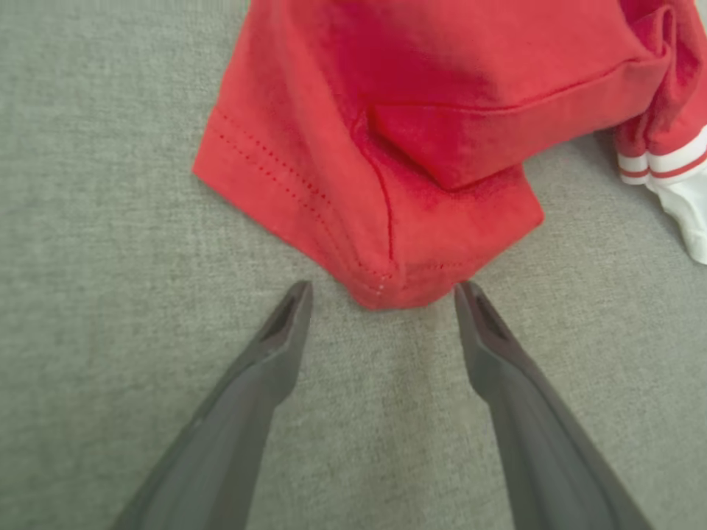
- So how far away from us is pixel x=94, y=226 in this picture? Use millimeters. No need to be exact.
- Close to 88 millimetres.
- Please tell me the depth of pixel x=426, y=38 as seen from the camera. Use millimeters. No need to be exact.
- That's 79 millimetres.
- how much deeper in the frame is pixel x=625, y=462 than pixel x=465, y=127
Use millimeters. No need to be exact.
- 29 millimetres.
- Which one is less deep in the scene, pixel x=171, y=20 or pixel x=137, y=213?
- Pixel x=137, y=213 is nearer.
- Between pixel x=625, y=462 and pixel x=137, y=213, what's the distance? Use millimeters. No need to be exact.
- Close to 174 millimetres.
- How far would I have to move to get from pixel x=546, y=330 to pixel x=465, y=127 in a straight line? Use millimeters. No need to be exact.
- Straight line: 78 millimetres.
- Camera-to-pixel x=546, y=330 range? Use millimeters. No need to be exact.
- It's roughly 123 millimetres from the lens.
